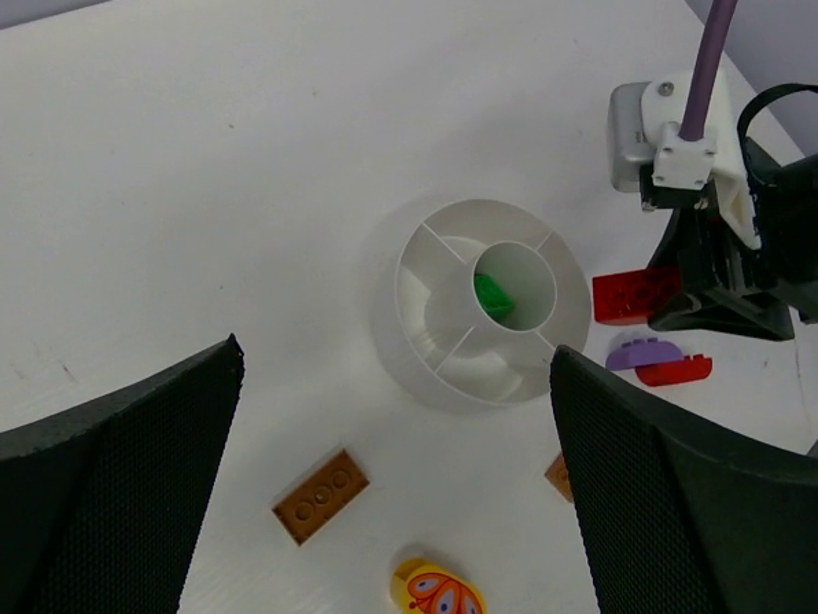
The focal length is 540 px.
How far left or right should I steer the arm to line up with the purple lego?
=> About 20.6 cm right.
how much do we shift the wrist sideways to center the fingers on the white divided dish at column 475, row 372
=> 5.4 cm right, roughly.
Give the along-axis distance from the fingertip plane to the purple lego.
=> Approx. 17.8 cm.
Along the gripper's forward direction, how far do the fingertips have left to the white divided dish?
=> Close to 14.2 cm.
